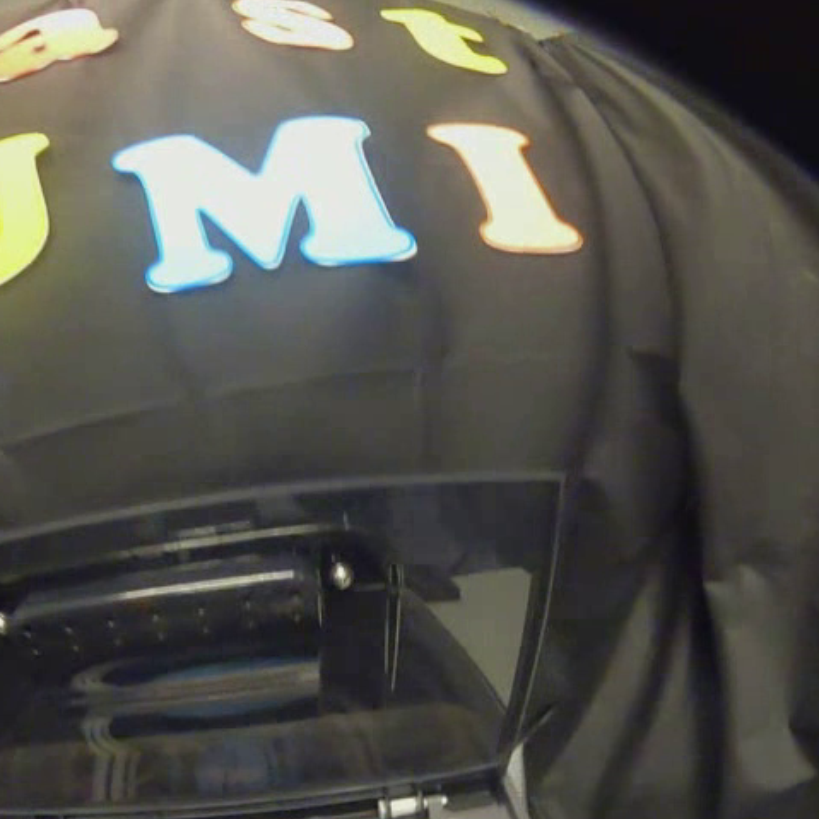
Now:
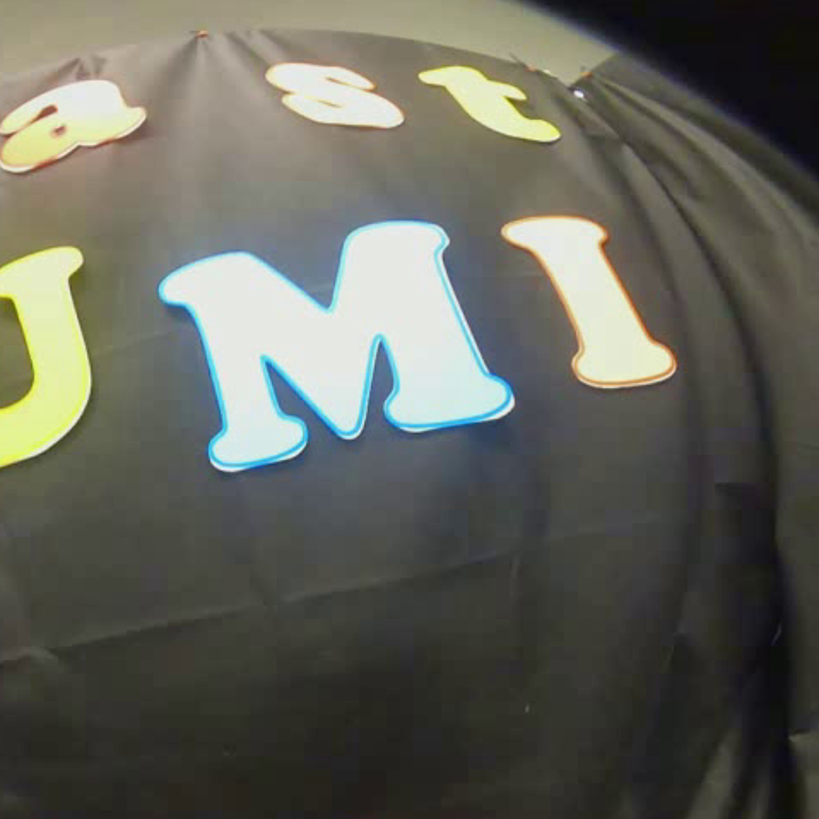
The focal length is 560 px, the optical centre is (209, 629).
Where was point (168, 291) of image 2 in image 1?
[120, 162]
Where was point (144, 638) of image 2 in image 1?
[82, 437]
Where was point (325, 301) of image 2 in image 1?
[255, 169]
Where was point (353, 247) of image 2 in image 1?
[283, 132]
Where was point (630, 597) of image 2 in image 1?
[531, 424]
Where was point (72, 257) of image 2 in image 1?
[40, 140]
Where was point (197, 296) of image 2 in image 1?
[145, 165]
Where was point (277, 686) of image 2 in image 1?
[200, 479]
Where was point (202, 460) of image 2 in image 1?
[140, 284]
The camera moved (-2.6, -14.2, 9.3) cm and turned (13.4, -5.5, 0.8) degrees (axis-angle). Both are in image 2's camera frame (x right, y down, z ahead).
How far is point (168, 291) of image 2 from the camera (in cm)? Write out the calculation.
Match in image 1: (120, 162)
Lens distortion: too large to triangulate
Depth: about 55.0 cm
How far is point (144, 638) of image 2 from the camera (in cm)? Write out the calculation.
Match in image 1: (82, 437)
Lens distortion: too large to triangulate
Depth: about 70.6 cm
